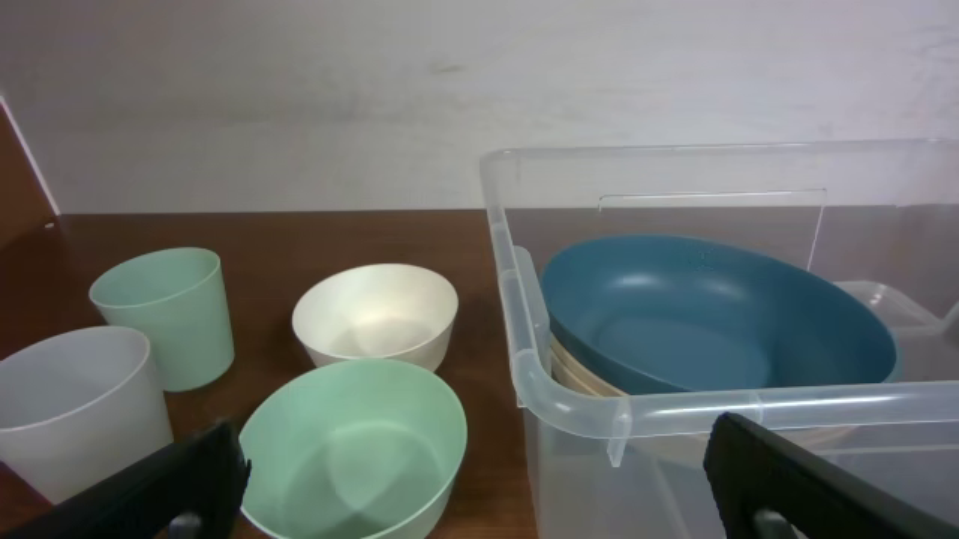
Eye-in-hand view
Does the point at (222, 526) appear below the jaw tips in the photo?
Yes
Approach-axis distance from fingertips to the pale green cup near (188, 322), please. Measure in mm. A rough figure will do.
198
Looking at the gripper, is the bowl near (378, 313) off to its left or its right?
left
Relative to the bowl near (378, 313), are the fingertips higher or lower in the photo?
Lower
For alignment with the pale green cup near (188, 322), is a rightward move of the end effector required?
No
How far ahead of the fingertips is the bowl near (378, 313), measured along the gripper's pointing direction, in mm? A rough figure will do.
275
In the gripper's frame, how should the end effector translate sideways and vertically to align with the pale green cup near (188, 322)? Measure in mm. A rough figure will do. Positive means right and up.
[-192, -98]
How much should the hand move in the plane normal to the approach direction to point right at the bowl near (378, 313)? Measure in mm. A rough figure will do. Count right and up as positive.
[-85, -137]
